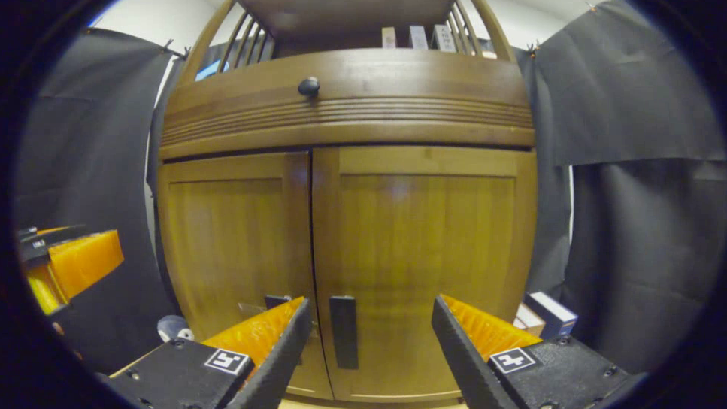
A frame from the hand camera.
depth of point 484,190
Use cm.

23.4 centimeters

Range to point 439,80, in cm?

22.2 centimeters

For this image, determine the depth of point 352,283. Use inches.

10.2 inches

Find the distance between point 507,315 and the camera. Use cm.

24.4 centimeters

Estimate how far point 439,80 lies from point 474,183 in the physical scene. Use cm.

13.5 centimeters

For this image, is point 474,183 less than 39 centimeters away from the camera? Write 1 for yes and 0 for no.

1

